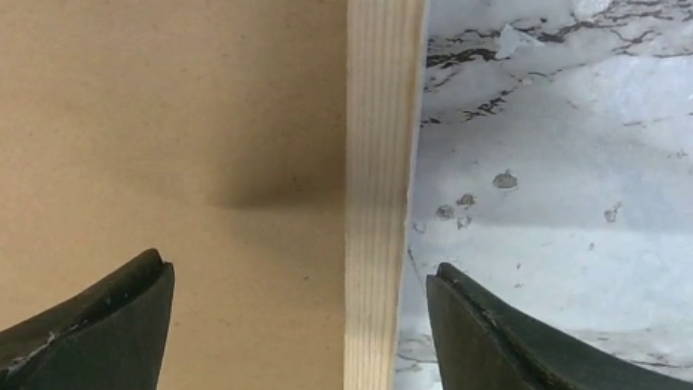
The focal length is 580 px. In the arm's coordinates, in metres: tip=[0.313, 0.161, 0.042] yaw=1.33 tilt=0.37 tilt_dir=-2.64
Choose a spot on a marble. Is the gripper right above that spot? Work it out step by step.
Marble: pixel (603, 166)
Where the gripper would land: (317, 231)
Gap right in the image ≈ 0.071 m
Gap up in the image ≈ 0.025 m
Image right, in the arm's axes = (cos(yaw), sin(yaw)) = (cos(1.33), sin(1.33)) = (0.238, 0.971)
Image up, in the arm's axes = (-sin(yaw), cos(yaw)) = (-0.971, 0.238)
Move = gap right * image right + gap up * image up = 0.071 * (0.238, 0.971) + 0.025 * (-0.971, 0.238) = (-0.007, 0.075) m
Goal = tip + move = (0.313, 0.161) + (-0.007, 0.075) = (0.306, 0.236) m
Distance to move = sqrt((-0.007)^2 + 0.075^2) = 0.075 m
Lined up (within 0.02 m)? 0.075 >= 0.02, so no
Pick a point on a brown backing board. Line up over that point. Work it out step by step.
Brown backing board: pixel (94, 33)
Where the gripper would land: (317, 231)
Gap right in the image ≈ -0.057 m
Gap up in the image ≈ 0.054 m
Image right, in the arm's axes = (cos(yaw), sin(yaw)) = (cos(1.33), sin(1.33)) = (0.238, 0.971)
Image up, in the arm's axes = (-sin(yaw), cos(yaw)) = (-0.971, 0.238)
Move = gap right * image right + gap up * image up = -0.057 * (0.238, 0.971) + 0.054 * (-0.971, 0.238) = (-0.066, -0.042) m
Goal = tip + move = (0.313, 0.161) + (-0.066, -0.042) = (0.247, 0.119) m
Distance to move = sqrt((-0.066)^2 + (-0.042)^2) = 0.078 m
Lined up before the move (within 0.02 m)? 0.078 >= 0.02, so no
